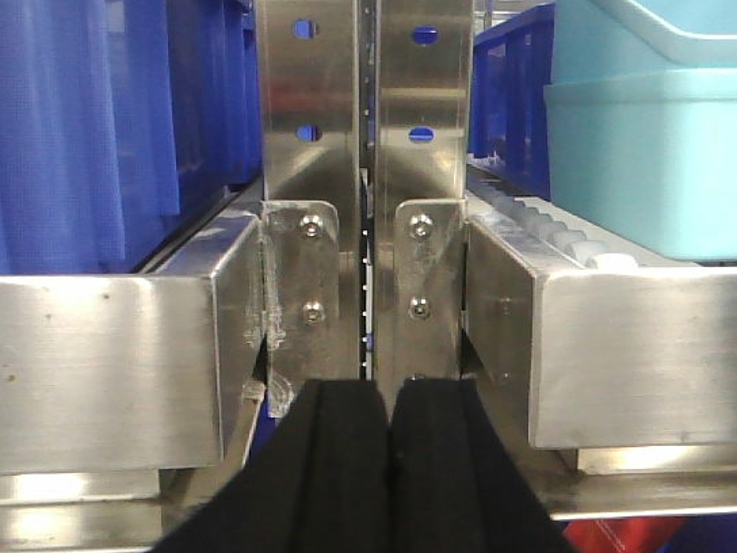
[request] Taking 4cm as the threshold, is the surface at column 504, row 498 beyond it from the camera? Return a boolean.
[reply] True
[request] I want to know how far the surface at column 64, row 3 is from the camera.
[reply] ~24.7cm
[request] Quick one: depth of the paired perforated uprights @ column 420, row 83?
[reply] ~31.9cm
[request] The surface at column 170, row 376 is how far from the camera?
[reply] ~22.9cm
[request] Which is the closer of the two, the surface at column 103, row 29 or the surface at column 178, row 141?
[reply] The surface at column 103, row 29
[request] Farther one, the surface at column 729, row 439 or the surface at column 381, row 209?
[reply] The surface at column 381, row 209
